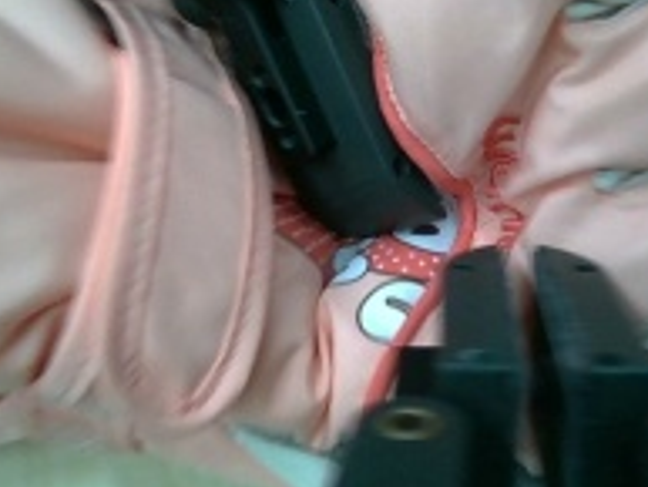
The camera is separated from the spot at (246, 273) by 9.6 cm.
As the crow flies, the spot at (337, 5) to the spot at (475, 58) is 2.1 cm.
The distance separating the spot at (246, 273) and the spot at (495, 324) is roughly 3.4 cm.
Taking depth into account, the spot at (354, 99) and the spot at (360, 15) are 1.7 cm apart.
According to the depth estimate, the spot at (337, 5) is 10.1 cm from the camera.
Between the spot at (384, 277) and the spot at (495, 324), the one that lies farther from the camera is the spot at (384, 277).
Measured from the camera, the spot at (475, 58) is 9.2 cm away.
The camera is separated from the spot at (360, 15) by 11.0 cm.
